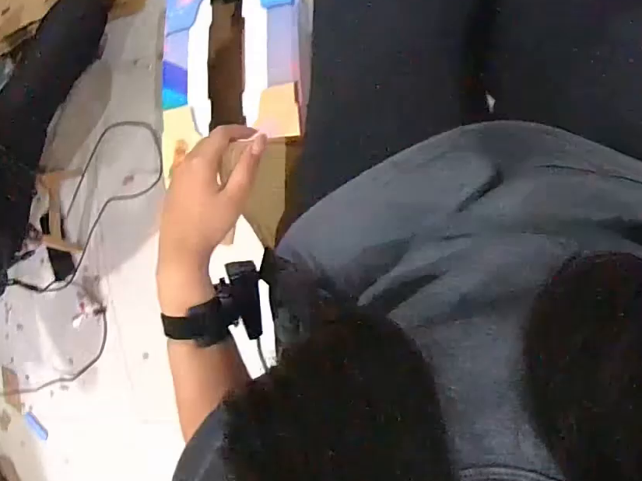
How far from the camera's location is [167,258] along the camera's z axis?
39.8 cm

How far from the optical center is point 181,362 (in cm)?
39.3

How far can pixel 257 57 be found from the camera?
0.734 meters

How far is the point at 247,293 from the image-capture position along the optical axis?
0.443 meters

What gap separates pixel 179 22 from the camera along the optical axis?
76.6cm

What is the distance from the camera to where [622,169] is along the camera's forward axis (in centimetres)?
33.2

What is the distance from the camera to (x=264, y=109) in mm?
730

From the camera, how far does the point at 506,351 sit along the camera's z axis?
20.0 cm

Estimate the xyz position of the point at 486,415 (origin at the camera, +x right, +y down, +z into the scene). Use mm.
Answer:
(65, 75, 181)

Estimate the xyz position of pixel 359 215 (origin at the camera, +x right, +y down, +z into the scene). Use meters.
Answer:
(0.030, -0.020, 0.377)

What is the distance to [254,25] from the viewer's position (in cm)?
73.7
